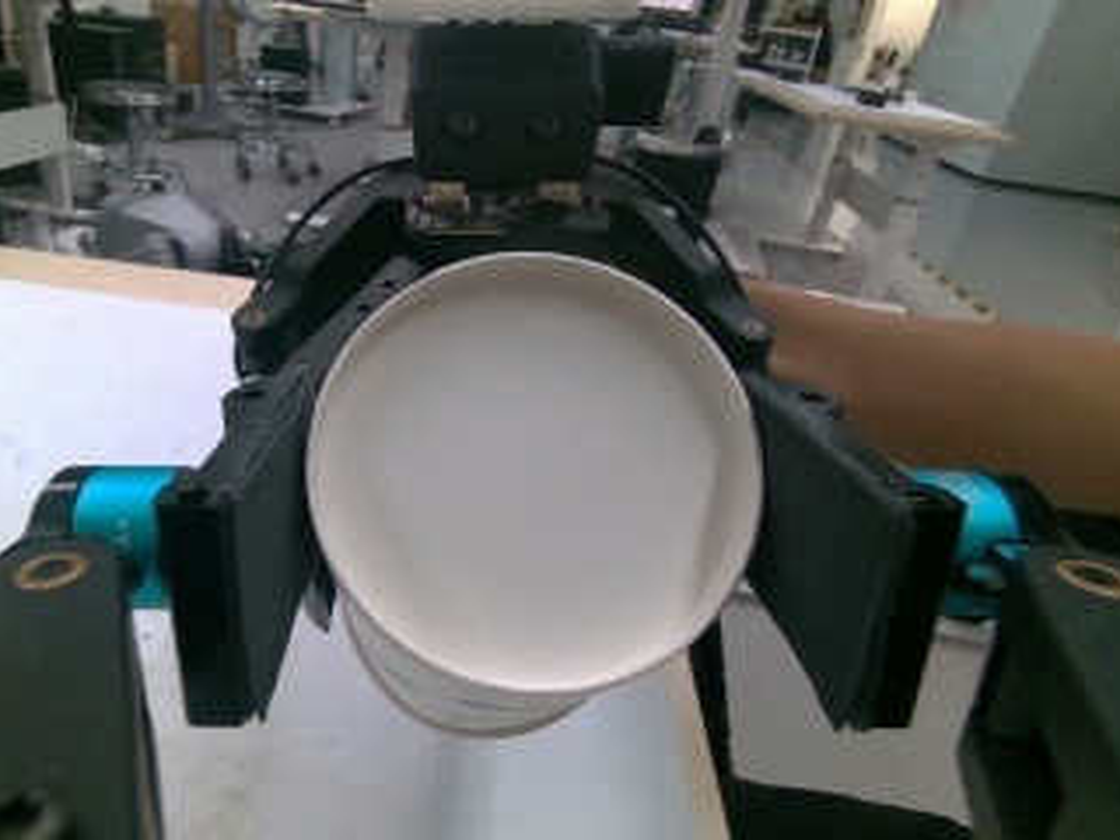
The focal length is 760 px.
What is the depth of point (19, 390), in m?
0.426
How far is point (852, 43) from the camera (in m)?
3.946
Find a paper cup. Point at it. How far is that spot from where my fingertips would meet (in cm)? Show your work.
Where the fingertips would meet: at (520, 470), depth ≈ 11.4 cm
Paper cup: at (533, 449), depth ≈ 8.5 cm
Forward = object depth − fingertip depth = 8.5 − 11.4 = -2.9 cm
Right of the fingertips ≈ -0.1 cm
Down from the fingertips ≈ -0.4 cm
Straight-line distance = √(forward² + right² + down²) = √((-2.9)² + (-0.1)² + (-0.4)²) = 2.9 cm
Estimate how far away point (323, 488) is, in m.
0.083
